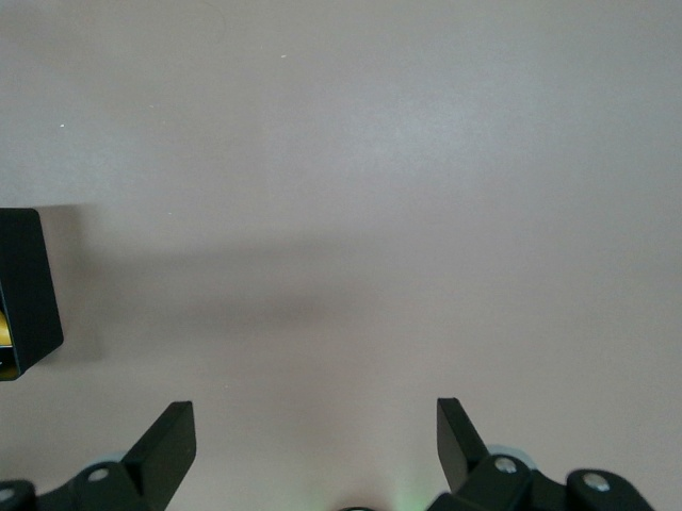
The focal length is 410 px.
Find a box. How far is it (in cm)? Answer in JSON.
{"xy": [23, 287], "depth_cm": 57.1}
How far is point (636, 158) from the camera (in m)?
0.581
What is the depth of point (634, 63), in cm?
55.7
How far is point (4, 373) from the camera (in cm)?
57.5
